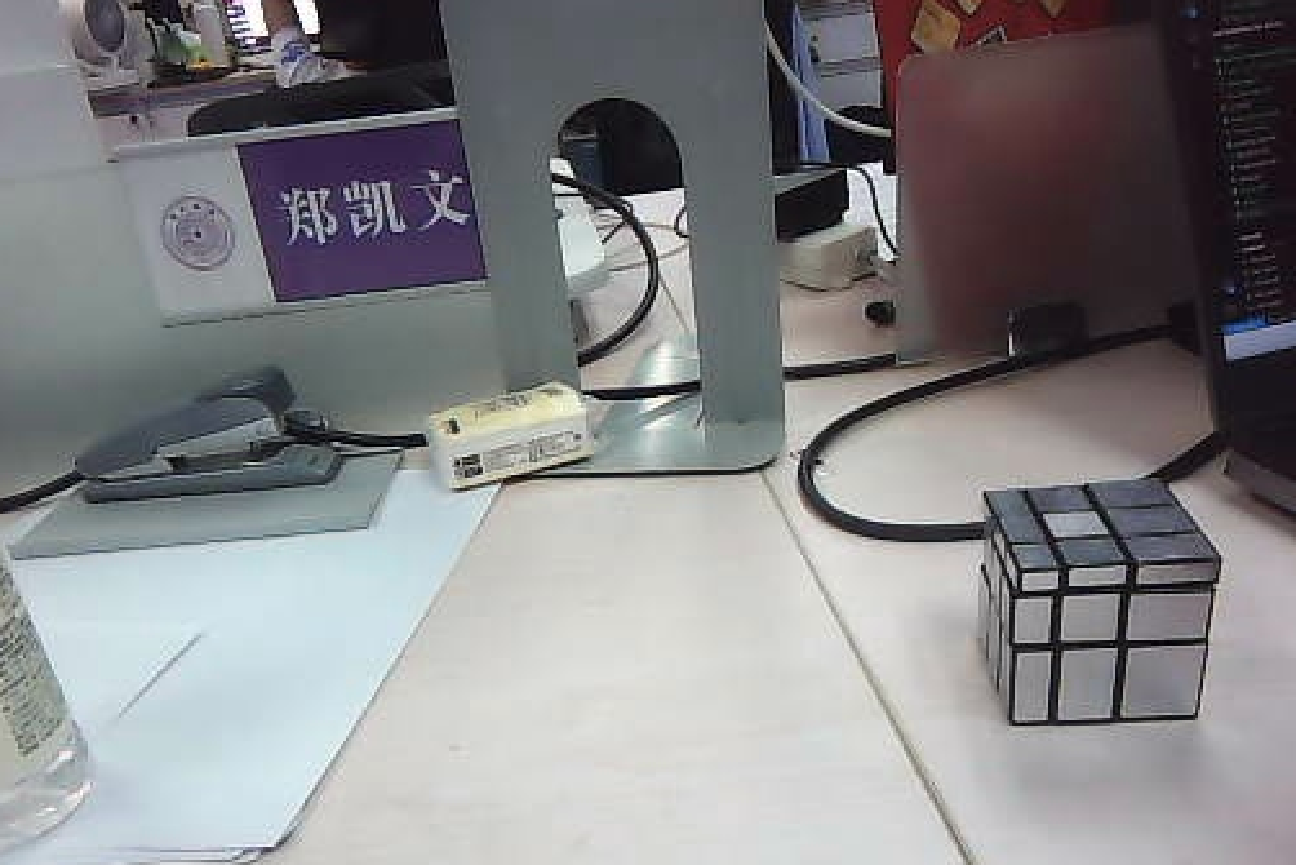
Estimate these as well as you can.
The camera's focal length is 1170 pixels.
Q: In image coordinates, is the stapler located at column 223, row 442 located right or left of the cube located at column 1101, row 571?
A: left
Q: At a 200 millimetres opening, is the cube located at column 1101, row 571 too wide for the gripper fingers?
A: no
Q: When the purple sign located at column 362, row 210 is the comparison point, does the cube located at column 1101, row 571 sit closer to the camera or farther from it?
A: closer
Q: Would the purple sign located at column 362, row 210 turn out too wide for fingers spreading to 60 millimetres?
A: yes
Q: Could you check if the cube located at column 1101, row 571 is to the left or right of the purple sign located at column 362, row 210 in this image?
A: right
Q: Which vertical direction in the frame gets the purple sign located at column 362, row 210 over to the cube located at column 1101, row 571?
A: down
